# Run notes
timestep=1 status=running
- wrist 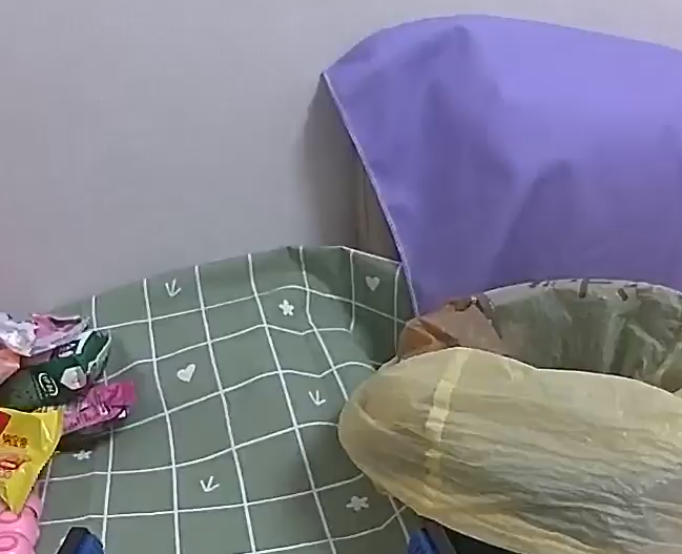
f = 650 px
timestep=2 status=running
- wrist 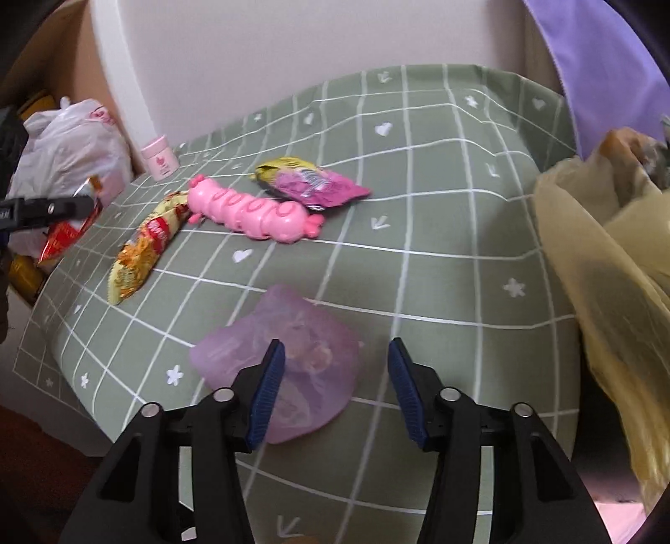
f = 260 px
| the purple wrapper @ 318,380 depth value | 0.122 metres |
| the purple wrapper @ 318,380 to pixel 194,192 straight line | 0.199 metres |
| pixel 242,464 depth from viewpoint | 0.098 metres |
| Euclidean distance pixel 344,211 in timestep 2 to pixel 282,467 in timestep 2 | 0.180 metres |
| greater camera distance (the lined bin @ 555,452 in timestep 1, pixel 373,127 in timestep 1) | pixel 373,127 in timestep 1 |
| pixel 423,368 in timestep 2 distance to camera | 0.090 metres |
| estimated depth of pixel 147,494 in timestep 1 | 0.417 metres |
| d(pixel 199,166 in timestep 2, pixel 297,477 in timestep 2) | 0.395 metres |
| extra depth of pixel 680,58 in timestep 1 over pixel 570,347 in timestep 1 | 0.159 metres |
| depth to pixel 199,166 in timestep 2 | 0.323 metres |
